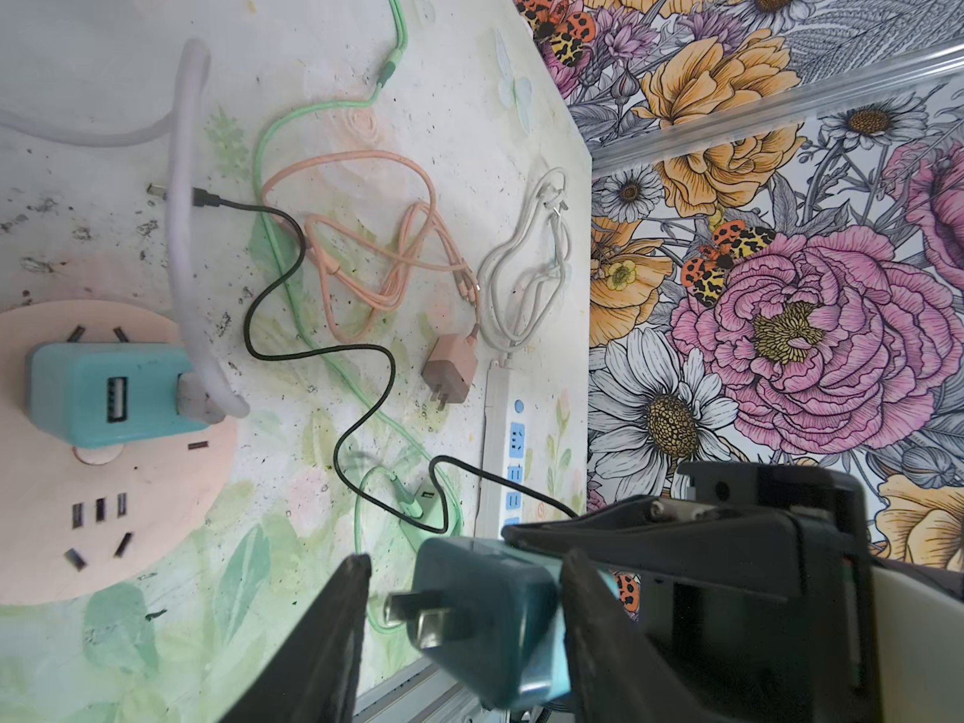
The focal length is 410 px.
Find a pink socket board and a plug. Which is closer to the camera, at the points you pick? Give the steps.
Pink socket board: at (12, 535), depth ≈ 13.2 cm
Plug: at (450, 367), depth ≈ 34.1 cm
Comparison: 13.2 < 34.1
Closer to the camera: pink socket board
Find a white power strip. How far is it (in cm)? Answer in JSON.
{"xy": [506, 393], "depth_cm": 42.5}
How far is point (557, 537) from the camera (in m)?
0.118
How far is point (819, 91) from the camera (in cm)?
67.3
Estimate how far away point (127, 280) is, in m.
0.183
